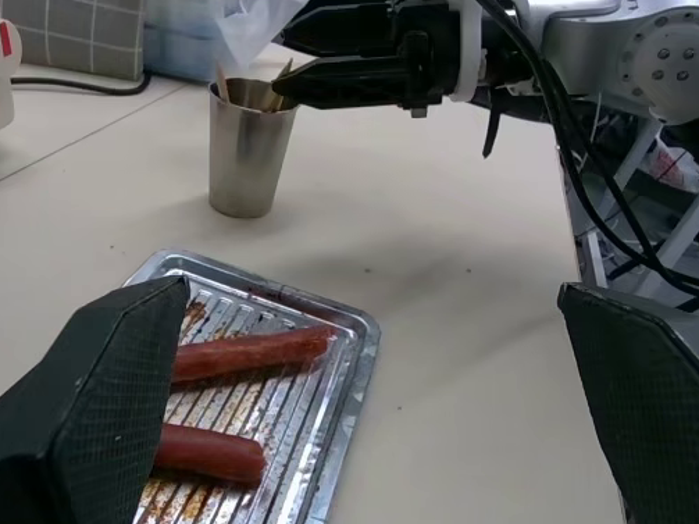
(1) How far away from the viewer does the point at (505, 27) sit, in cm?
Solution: The camera is 29.5 cm from the point at (505, 27).
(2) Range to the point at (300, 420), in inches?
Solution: About 10.1 in.
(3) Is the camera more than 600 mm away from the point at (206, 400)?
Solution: no
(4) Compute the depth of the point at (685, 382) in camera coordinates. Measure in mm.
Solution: Maybe 69 mm.
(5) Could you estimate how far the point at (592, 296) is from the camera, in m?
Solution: Roughly 0.094 m from the viewpoint.
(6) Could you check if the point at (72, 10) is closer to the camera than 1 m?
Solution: yes
